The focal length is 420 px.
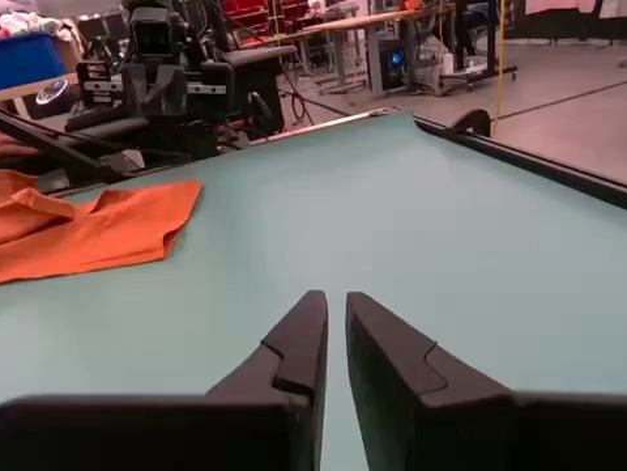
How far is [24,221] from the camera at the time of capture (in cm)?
53.5

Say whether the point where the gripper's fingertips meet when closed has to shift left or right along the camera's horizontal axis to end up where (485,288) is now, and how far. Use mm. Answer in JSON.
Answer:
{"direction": "right", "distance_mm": 130}

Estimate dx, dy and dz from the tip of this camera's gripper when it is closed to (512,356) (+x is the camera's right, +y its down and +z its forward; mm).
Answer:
(123, 59, 168)

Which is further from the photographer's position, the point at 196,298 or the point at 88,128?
the point at 88,128

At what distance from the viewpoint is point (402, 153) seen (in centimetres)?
62.4

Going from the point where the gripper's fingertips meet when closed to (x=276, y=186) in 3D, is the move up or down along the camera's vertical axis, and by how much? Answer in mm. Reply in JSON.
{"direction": "up", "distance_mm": 87}

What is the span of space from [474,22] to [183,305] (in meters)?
4.278

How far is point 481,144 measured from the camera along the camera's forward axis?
59.3cm

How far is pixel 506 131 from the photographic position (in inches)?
111.71

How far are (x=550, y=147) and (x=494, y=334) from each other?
2590 millimetres

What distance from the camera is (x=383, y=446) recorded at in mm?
78

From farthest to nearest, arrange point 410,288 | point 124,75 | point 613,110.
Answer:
point 613,110 → point 124,75 → point 410,288

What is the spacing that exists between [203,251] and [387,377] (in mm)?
409

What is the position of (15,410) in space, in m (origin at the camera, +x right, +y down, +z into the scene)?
(-0.024, 0.014, 0.033)

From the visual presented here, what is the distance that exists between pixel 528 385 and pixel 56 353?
0.356 meters

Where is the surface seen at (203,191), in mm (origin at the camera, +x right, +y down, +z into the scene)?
(-163, -65, 615)

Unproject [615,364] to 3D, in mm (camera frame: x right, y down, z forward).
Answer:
(183, 78, 262)

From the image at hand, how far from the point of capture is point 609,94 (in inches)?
124.23

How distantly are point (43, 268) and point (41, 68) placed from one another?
1897 mm

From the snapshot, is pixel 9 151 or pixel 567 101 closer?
pixel 9 151

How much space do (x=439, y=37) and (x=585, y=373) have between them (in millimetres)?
4246

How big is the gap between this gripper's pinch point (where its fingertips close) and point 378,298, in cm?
24.6

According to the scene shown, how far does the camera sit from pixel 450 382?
62 millimetres

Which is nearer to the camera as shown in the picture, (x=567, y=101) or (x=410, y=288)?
(x=410, y=288)

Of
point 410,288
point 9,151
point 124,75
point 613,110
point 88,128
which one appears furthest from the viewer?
point 613,110

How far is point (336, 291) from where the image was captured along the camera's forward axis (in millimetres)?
366

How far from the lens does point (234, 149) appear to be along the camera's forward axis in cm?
77.3
